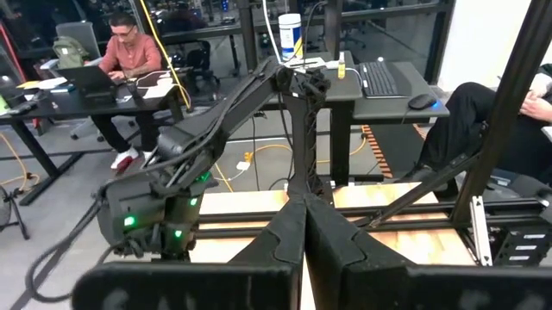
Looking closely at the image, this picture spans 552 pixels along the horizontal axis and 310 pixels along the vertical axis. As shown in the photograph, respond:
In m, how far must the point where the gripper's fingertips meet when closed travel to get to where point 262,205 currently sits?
0.712

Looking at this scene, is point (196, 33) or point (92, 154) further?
point (196, 33)

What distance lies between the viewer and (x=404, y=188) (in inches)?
31.89

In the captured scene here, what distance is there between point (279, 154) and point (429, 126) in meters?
1.365

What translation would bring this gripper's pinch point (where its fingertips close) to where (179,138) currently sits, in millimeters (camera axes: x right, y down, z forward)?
(-145, -46, 272)

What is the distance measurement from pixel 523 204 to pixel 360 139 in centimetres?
171.5

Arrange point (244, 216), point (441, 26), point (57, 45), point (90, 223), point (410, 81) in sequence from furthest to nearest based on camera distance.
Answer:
point (441, 26) → point (57, 45) → point (90, 223) → point (410, 81) → point (244, 216)

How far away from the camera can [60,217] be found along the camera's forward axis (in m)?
2.082

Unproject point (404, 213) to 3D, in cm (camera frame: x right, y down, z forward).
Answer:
(32.6, 14.4, 72.2)

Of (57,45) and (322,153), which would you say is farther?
(57,45)

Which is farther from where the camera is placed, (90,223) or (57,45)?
(57,45)

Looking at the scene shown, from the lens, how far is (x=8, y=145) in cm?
289.8

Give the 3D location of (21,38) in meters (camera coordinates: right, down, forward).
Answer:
(-2.999, -1.395, 3.227)

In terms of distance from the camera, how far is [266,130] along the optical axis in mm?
2756

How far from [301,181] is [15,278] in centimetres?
206.8

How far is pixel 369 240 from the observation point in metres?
0.067

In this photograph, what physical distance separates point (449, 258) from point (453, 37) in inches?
119.12

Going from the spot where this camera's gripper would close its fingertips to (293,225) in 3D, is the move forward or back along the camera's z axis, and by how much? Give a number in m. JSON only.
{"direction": "back", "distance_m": 0.034}

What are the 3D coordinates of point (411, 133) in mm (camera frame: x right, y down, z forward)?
(1131, -211, 2360)

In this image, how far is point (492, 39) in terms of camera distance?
243.8 cm

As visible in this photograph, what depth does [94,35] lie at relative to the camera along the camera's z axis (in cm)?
278.0

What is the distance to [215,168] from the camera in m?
2.343

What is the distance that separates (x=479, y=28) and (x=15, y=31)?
4925 mm

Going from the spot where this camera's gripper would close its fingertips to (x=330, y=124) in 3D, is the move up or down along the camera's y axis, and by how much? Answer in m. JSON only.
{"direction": "up", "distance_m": 0.154}

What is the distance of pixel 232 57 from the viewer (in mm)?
3303

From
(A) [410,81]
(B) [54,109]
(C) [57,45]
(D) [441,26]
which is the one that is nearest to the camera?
(A) [410,81]

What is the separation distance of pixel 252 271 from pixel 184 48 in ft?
11.825
